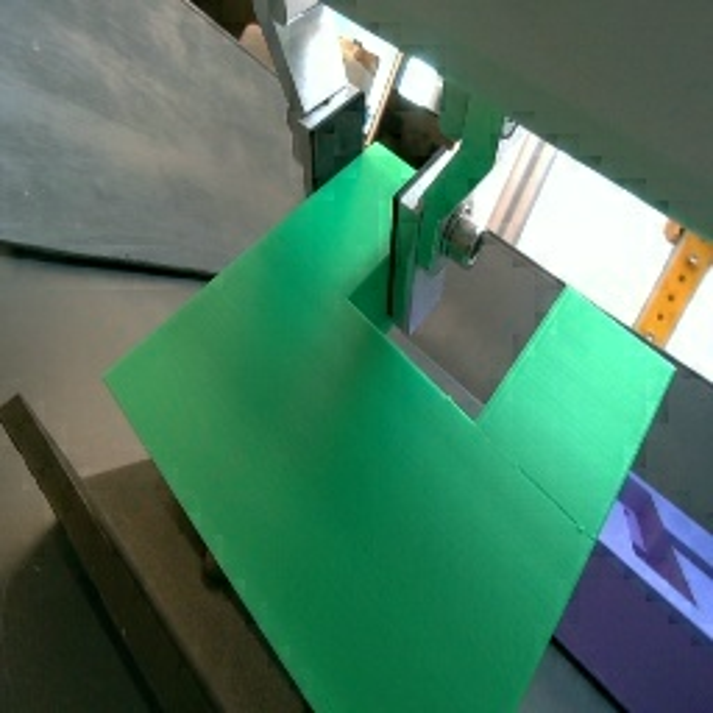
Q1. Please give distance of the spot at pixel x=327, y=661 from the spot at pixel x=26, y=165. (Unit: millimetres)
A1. Estimated: 283 mm.

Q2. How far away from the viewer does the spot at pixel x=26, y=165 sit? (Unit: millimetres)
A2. Depth: 252 mm.

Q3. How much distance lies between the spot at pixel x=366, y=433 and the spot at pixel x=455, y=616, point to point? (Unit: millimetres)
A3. It comes to 33 mm.

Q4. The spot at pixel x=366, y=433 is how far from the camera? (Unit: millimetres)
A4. Roughly 97 mm from the viewpoint.

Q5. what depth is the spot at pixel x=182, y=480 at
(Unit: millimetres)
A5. It's 93 mm away.

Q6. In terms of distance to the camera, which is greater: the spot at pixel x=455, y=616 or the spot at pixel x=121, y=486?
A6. I think the spot at pixel x=121, y=486.

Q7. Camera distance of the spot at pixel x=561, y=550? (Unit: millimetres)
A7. The depth is 86 mm.

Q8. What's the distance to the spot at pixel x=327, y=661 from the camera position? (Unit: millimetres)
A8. Looks like 78 mm.

